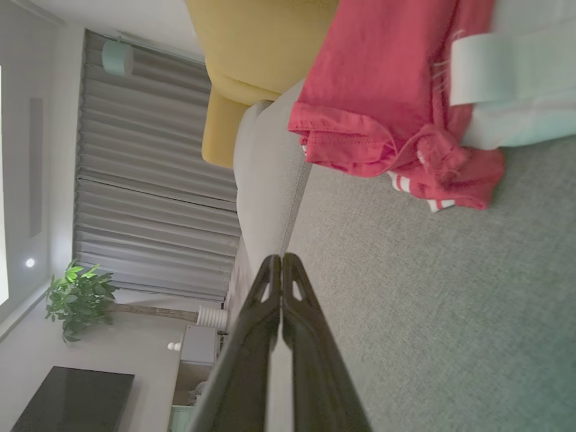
**What's the distance from my viewpoint to the spot at pixel (524, 329)?**
11 centimetres

**What's the distance from my viewpoint to the spot at pixel (117, 183)?**
351 centimetres

**What's the distance from my viewpoint to the spot at pixel (15, 314)?**
286 centimetres

**What's the distance from my viewpoint to the spot at pixel (150, 263)?**
386 centimetres

